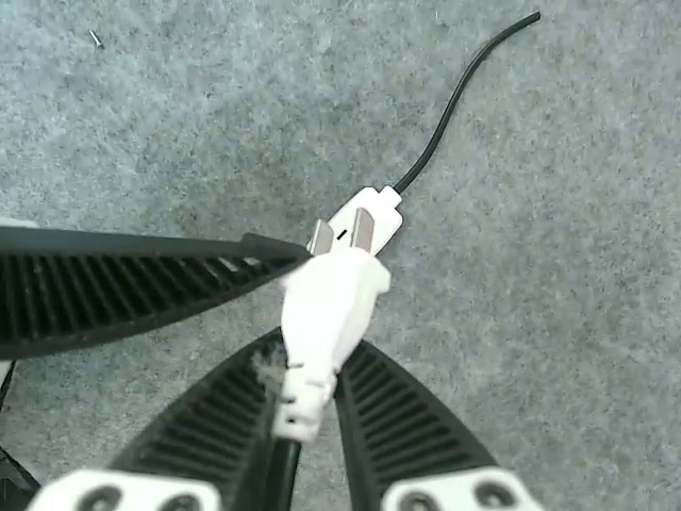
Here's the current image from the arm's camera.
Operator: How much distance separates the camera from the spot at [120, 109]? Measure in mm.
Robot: ~252 millimetres
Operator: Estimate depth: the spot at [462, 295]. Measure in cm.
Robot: ~28.3 centimetres
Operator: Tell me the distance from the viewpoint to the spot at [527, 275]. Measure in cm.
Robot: ~28.7 centimetres
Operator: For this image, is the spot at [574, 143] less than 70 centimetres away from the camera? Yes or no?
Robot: yes
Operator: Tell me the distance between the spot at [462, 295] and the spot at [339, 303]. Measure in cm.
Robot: ~18.8 centimetres
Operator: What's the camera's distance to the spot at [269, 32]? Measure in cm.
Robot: ~25.8 centimetres
